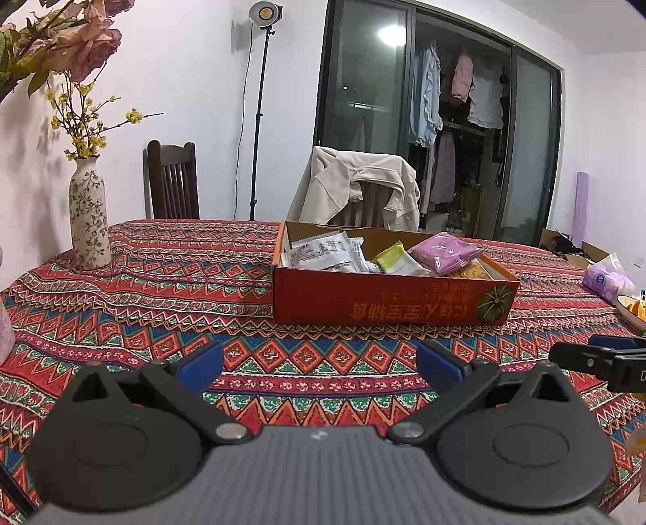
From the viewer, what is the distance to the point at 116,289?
360 mm

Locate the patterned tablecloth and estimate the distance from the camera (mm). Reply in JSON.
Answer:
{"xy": [181, 283], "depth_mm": 411}

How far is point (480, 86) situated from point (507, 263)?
2.860 metres

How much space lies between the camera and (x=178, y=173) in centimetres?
101.0

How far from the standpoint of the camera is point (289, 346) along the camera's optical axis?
0.991 feet

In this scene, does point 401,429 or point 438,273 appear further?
point 438,273

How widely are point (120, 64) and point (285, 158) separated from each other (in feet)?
4.642

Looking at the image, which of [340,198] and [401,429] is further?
[340,198]

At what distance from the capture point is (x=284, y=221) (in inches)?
20.07

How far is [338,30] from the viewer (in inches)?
65.93

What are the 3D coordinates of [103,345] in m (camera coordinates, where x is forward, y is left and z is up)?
(0.239, 0.217, -0.076)

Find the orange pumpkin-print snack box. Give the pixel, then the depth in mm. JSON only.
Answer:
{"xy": [387, 301], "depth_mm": 336}

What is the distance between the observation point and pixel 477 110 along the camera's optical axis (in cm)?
254.1

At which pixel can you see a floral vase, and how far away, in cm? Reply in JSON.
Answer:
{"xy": [88, 218], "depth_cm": 38.3}

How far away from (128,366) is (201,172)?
125.4 cm

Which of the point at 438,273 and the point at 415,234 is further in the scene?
the point at 415,234

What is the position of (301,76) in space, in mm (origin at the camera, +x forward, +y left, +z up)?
(1710, 124, 1285)

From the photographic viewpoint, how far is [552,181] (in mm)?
2164

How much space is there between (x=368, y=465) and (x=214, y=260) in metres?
0.498

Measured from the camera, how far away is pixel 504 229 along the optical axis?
8.123 feet
